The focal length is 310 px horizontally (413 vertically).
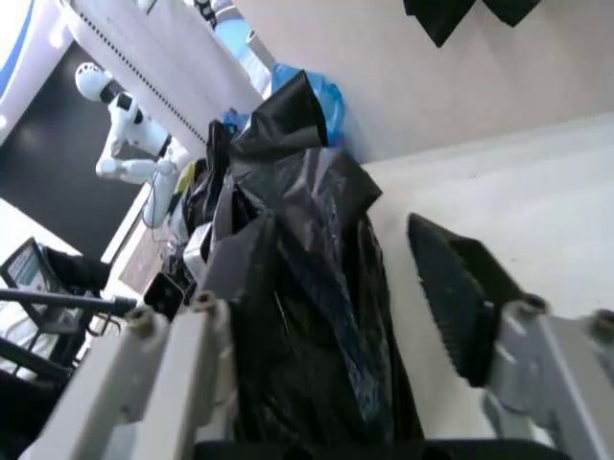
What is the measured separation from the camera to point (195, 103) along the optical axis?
1251 millimetres

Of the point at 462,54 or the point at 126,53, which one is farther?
the point at 126,53

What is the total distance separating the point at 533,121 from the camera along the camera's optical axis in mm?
459

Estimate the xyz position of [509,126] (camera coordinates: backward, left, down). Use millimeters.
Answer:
(-492, -334, -128)

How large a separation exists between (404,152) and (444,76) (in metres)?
0.227

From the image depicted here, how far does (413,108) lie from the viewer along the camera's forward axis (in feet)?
1.978

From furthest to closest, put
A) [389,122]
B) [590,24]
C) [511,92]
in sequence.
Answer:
[389,122] → [511,92] → [590,24]

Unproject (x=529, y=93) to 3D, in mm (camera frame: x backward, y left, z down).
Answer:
(-433, -322, -148)

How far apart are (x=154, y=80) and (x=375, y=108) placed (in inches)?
36.31

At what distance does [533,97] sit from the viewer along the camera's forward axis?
1.424 feet

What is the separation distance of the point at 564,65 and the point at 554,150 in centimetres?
11.7

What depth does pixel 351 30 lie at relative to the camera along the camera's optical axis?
55.5 cm

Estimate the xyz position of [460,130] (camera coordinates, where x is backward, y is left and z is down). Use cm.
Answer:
(-56.5, -29.0, -14.0)

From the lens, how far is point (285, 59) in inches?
29.58

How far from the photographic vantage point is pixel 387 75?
58.0cm

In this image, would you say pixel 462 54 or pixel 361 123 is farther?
pixel 361 123

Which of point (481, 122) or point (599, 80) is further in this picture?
point (481, 122)

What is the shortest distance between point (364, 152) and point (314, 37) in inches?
11.24

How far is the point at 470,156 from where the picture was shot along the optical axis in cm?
58.0

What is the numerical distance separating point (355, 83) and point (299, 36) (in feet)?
0.456

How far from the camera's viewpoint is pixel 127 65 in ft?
3.808

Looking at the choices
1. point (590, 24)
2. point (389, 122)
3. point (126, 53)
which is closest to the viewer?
point (590, 24)

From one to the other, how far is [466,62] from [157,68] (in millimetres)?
1104
